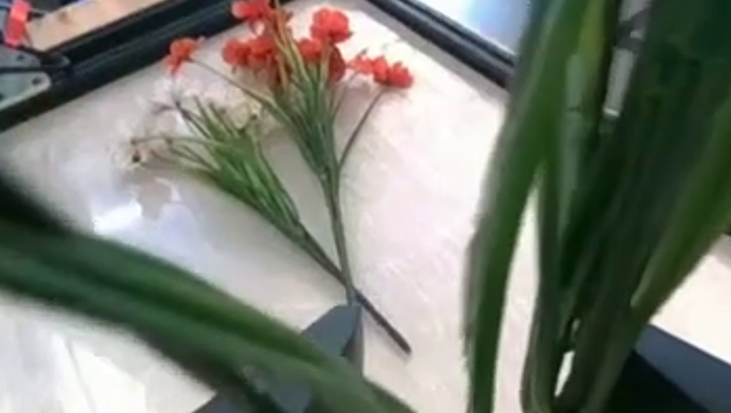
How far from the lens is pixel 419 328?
0.384 metres

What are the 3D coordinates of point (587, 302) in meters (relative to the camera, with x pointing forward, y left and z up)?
(0.073, -0.025, -0.011)

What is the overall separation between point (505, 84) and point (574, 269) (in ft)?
1.537

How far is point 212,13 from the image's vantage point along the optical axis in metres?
0.658

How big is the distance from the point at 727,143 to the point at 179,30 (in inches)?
24.93

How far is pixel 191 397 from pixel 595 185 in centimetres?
34.9

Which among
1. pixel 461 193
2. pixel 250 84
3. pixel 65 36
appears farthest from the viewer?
pixel 65 36

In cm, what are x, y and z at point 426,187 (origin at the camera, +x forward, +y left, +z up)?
(46.2, -4.2, 1.3)

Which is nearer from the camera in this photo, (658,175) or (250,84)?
(658,175)

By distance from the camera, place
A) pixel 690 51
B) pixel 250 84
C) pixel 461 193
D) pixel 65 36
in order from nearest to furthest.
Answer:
pixel 690 51, pixel 461 193, pixel 250 84, pixel 65 36

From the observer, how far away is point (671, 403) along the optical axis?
0.250ft

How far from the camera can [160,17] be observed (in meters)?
0.667

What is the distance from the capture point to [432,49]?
22.75 inches

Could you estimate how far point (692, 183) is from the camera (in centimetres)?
6.5

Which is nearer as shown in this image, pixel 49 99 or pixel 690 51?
pixel 690 51

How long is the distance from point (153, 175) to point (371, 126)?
0.166m

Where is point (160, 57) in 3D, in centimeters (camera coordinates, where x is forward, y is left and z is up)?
(63.6, 18.4, 13.5)

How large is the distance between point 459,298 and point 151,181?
0.256 m

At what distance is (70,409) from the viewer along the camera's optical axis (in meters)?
0.388

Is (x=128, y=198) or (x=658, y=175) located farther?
(x=128, y=198)

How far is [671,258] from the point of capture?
0.226 feet

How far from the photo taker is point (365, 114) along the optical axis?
527mm

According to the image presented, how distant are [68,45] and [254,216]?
31.2 cm
